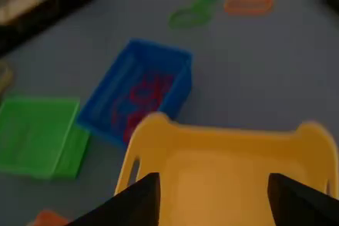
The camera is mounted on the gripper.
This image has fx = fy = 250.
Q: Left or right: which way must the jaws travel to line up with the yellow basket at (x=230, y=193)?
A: right
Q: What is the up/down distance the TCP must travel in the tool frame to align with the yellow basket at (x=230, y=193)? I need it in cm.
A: The yellow basket at (x=230, y=193) is 11.1 centimeters down.
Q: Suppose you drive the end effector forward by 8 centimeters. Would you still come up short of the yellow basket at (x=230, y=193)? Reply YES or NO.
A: YES
